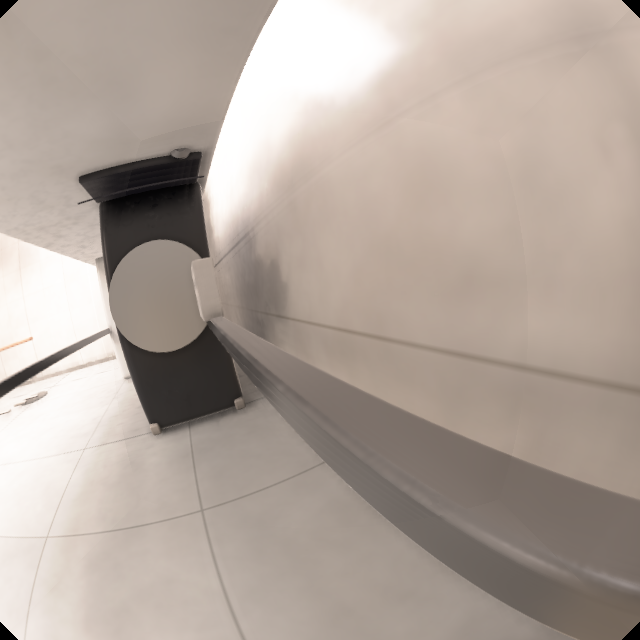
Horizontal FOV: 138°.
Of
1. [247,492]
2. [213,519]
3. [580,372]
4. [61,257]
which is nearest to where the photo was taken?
[580,372]

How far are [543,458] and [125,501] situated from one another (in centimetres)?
79.9

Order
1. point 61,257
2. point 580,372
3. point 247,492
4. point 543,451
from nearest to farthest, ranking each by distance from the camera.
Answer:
point 580,372
point 543,451
point 247,492
point 61,257

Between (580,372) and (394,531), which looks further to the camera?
(394,531)

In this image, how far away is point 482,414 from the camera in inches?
10.31

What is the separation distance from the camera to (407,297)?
0.34m

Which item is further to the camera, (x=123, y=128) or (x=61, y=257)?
(x=61, y=257)

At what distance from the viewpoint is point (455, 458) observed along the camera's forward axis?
0.07m

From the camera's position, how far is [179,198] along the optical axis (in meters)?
0.71

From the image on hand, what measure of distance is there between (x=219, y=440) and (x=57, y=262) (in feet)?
8.95

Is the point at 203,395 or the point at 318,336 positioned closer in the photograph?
the point at 318,336

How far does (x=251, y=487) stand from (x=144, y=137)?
80.8 cm

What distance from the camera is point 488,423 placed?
10.03 inches

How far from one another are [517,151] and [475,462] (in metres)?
0.25

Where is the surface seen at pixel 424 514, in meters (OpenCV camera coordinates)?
(0.031, 0.058, 0.060)

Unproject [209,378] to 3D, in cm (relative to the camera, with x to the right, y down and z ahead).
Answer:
(-36.7, 19.4, 81.5)

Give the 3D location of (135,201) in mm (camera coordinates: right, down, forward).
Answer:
(-585, -376, 640)

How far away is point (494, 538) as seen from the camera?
1.54 inches

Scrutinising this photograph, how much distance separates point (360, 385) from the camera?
49.3 centimetres

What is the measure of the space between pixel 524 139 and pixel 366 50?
0.27 m

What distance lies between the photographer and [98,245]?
995mm

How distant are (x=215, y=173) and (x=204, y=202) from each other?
69.0 centimetres

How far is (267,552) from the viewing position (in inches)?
12.46
